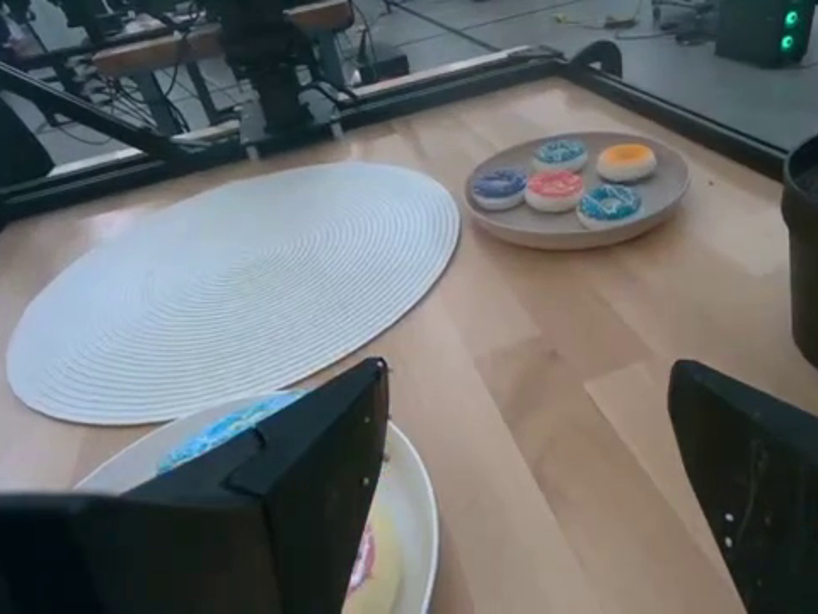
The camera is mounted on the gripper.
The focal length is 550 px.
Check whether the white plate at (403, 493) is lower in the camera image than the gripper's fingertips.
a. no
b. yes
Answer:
b
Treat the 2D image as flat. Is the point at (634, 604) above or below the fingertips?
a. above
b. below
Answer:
b
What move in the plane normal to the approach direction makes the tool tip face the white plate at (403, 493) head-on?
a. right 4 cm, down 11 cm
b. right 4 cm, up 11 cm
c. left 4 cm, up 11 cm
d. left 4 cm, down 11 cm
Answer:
d
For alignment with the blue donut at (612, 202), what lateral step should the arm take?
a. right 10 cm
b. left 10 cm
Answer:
a
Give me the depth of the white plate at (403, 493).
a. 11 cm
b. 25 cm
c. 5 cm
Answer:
b
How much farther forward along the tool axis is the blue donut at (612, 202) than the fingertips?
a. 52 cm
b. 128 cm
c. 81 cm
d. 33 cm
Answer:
d
